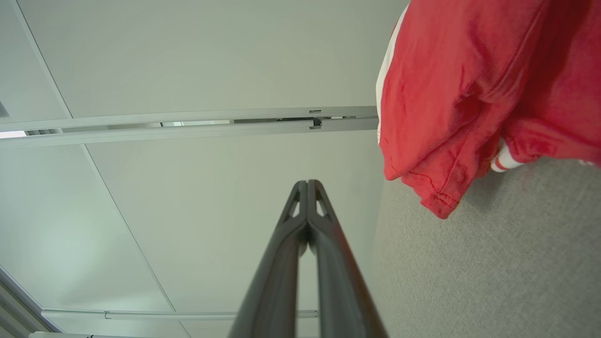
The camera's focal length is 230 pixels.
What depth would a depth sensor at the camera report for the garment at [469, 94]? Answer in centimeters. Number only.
11

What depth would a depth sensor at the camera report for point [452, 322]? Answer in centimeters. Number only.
20

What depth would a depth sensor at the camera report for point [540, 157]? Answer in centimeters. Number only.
11

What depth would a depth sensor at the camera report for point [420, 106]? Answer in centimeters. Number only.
15

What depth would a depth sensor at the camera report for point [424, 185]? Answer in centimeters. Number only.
17

